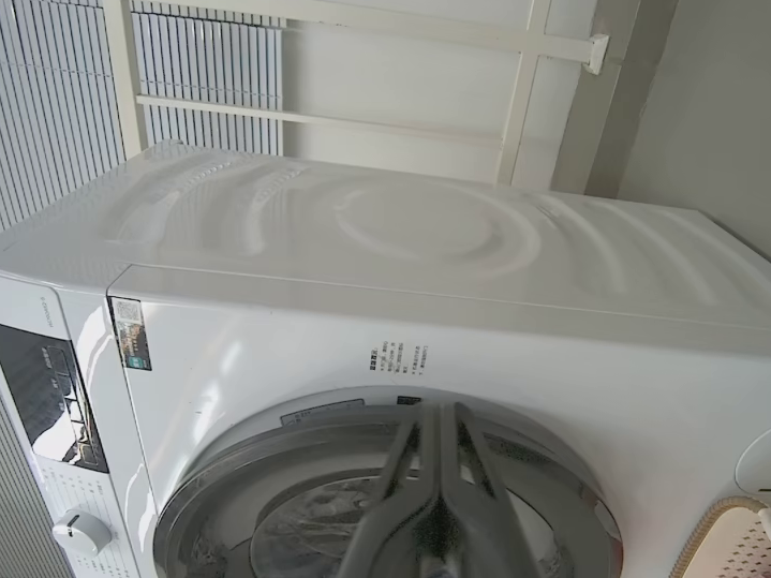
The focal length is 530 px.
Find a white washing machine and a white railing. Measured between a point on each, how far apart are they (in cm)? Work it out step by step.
White washing machine: pixel (239, 299), depth ~ 41.4 cm
White railing: pixel (525, 40), depth ~ 103.8 cm
Gap across the image ~ 65.7 cm
Depth gap = 103.8 - 41.4 = 62.4 cm
Distance = sqrt(gap across the image**2 + depth gap**2) = sqrt(65.7**2 + 62.4**2) = 90.6 cm
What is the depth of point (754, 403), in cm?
45.1
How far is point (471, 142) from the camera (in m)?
1.185
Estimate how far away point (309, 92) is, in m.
1.144
